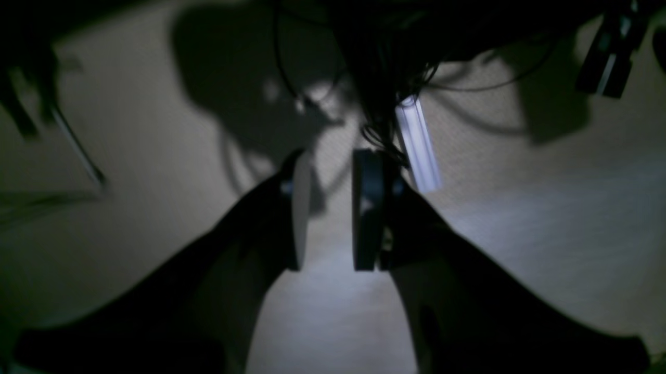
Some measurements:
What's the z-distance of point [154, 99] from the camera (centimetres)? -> ~30.6 centimetres
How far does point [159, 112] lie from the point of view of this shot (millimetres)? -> ~312 millimetres
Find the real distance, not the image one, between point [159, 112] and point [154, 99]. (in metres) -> ~0.014 metres
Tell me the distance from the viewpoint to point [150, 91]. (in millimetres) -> ~303 millimetres
